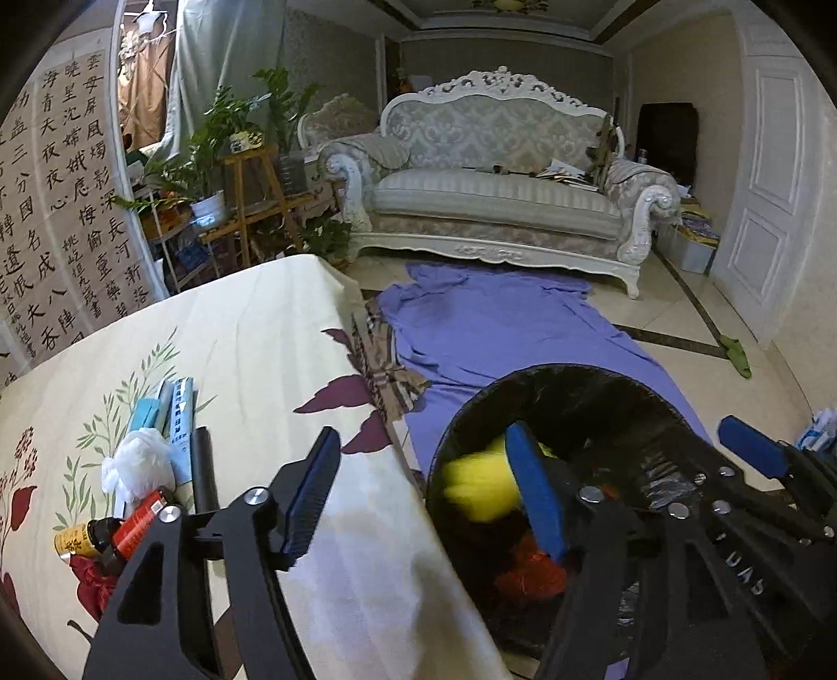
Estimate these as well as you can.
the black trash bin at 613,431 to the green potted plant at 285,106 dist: 1.559 meters.
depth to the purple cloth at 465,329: 1.255 meters.
